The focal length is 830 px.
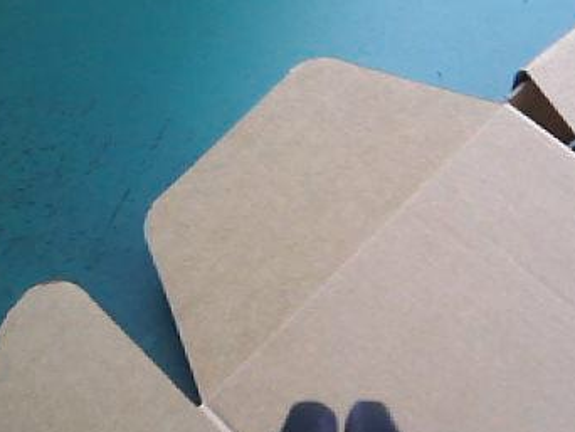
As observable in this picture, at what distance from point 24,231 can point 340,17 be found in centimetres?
23.0

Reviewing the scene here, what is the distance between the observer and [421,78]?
1.607ft

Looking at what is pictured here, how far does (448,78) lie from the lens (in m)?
0.49

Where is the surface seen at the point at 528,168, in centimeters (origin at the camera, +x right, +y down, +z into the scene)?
(10.1, -2.0, 34.5)

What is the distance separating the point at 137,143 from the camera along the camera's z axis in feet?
1.53

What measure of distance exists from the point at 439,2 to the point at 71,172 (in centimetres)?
25.0

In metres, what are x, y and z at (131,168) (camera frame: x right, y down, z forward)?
(-0.084, -0.025, 0.455)

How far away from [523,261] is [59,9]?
1.126 feet

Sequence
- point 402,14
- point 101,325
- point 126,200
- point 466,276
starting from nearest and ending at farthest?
1. point 466,276
2. point 101,325
3. point 126,200
4. point 402,14

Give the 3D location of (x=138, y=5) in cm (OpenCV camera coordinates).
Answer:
(-9.2, -13.1, 53.1)

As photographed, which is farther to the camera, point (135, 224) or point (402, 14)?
point (402, 14)

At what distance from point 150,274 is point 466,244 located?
0.536 ft

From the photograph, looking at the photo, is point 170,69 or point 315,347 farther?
point 170,69

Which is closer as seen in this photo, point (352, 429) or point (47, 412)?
point (352, 429)

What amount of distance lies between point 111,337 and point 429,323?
146 millimetres

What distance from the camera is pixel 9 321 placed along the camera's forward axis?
39.3cm

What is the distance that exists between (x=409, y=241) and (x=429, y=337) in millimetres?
43

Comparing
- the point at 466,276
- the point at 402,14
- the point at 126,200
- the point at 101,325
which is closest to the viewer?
the point at 466,276

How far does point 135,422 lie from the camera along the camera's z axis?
0.35 m

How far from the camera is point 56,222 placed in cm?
43.5

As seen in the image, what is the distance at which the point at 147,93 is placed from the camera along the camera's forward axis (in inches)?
19.19

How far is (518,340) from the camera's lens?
31.4 cm

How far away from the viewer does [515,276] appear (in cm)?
32.5
